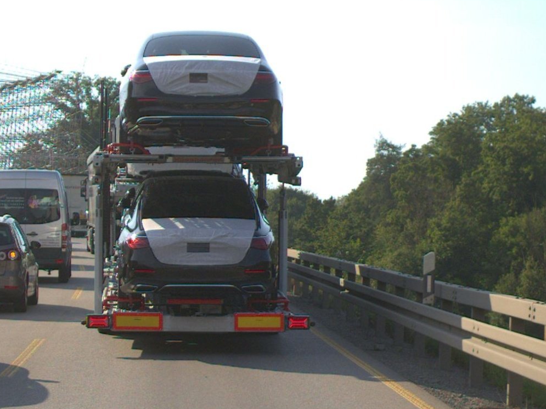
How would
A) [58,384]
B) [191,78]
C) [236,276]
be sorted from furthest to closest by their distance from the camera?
[236,276], [191,78], [58,384]

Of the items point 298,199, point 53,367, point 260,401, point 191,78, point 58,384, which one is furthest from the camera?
point 298,199

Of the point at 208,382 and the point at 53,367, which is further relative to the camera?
the point at 53,367

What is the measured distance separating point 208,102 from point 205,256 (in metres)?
1.70

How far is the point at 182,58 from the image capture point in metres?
20.9

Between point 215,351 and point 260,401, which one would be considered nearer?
point 260,401

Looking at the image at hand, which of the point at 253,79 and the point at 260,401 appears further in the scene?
the point at 253,79

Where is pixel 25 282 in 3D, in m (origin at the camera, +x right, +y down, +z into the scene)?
(-3.96, 1.24, 29.93)

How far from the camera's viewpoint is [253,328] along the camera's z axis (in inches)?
822

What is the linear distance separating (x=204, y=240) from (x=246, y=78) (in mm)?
1842

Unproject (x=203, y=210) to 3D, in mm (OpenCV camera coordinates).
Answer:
(-771, 63, 20960)

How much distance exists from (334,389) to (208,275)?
12.5 feet

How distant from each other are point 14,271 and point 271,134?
9099 mm

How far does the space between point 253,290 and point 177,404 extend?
5.10 m

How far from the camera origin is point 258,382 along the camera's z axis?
17785mm

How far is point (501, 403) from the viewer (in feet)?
54.2

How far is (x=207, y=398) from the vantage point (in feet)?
53.1

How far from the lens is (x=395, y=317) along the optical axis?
86.0ft

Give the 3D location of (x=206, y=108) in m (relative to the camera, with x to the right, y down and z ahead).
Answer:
(-0.73, -1.06, 20.74)

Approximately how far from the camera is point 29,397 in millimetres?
16017

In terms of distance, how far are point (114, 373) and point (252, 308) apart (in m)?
3.53

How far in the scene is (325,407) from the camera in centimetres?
1552

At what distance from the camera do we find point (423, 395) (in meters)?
16.7
